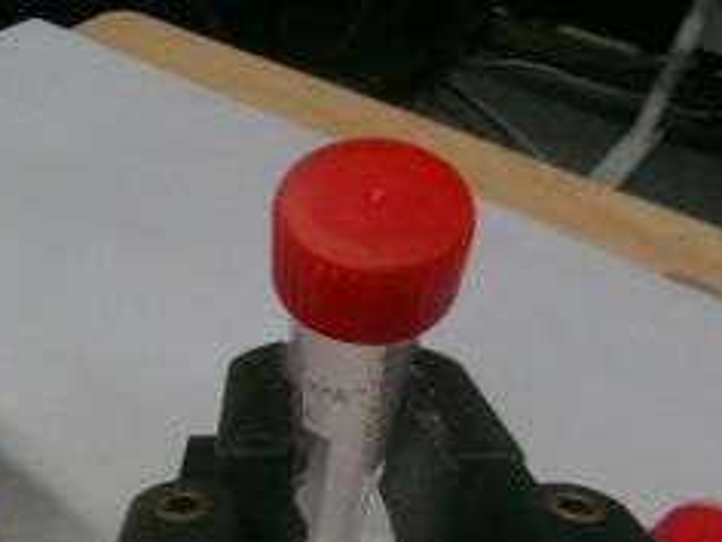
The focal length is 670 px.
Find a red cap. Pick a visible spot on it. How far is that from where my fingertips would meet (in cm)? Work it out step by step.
Where the fingertips would meet: at (327, 405), depth: about 11.2 cm
Red cap: at (371, 228), depth: about 5.3 cm
Forward = object depth - fingertip depth = 5.3 - 11.2 = -5.9 cm
Right of the fingertips: about -0.1 cm
Down from the fingertips: about -1.8 cm
Total distance = sqrt(forward^2 + right^2 + down^2) = sqrt((-5.9)^2 + (-0.1)^2 + (-1.8)^2) = 6.2 cm
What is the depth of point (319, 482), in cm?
9.0
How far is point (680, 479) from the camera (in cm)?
28.6
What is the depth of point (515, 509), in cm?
7.3
